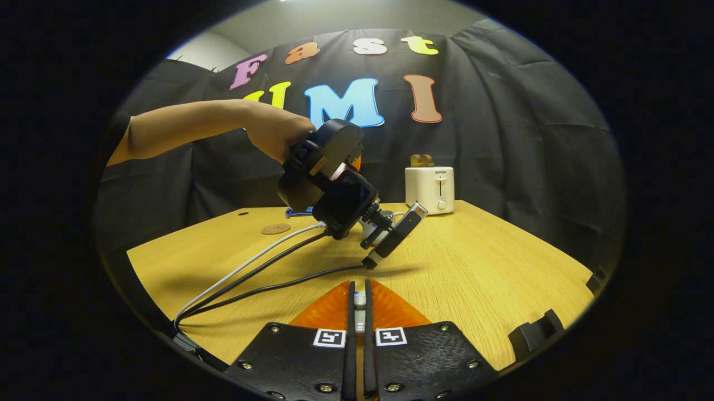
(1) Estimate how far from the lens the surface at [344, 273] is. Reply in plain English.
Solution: The distance between the camera and the surface at [344, 273] comes out to 0.258 meters.
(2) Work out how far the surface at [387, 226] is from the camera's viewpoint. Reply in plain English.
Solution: The distance between the lens and the surface at [387, 226] is 0.224 meters.
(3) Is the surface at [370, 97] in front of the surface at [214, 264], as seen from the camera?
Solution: no
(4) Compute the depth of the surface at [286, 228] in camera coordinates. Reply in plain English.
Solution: The z-distance from the camera to the surface at [286, 228] is 0.507 meters.
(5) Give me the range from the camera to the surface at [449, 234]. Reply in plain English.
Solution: Seen from the camera, the surface at [449, 234] lies at a depth of 0.366 meters.
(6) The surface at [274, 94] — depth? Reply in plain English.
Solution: Seen from the camera, the surface at [274, 94] lies at a depth of 0.663 meters.
